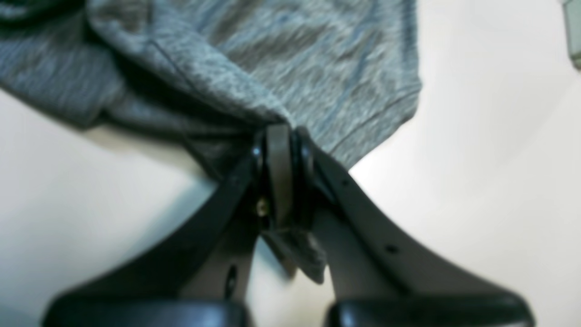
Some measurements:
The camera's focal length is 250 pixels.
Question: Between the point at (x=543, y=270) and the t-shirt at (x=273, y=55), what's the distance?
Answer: Best guess: 27.4 cm.

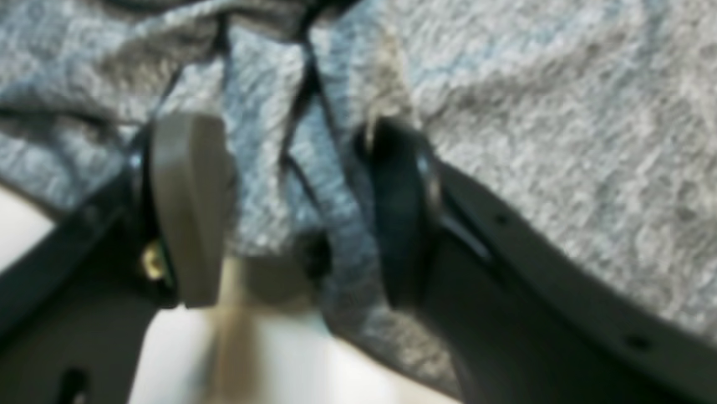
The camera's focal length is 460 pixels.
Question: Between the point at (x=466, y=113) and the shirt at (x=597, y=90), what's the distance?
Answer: Best guess: 4.5 cm.

